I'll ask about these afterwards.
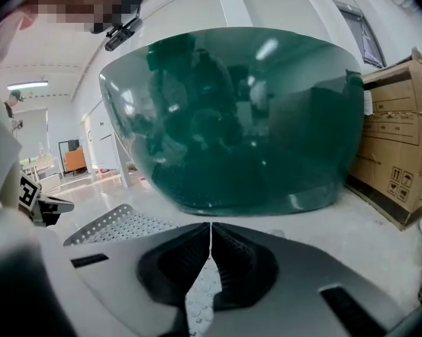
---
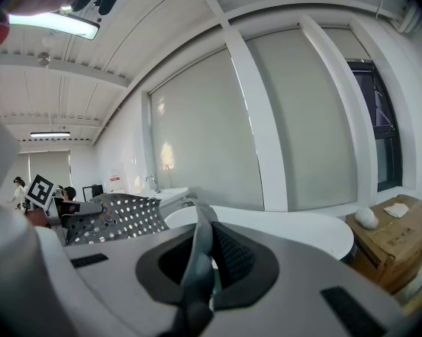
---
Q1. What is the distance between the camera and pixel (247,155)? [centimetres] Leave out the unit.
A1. 115.7

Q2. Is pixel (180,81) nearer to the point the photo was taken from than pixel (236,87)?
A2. No

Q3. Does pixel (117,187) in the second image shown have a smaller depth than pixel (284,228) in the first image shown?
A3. No

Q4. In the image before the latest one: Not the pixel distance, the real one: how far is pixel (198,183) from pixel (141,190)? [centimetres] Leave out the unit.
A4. 57.6

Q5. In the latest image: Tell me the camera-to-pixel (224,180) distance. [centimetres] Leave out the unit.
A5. 129.0

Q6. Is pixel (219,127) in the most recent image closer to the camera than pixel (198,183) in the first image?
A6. No

